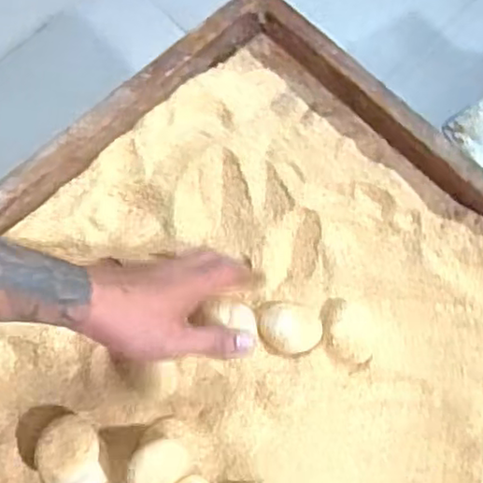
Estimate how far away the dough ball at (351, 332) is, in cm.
54.8
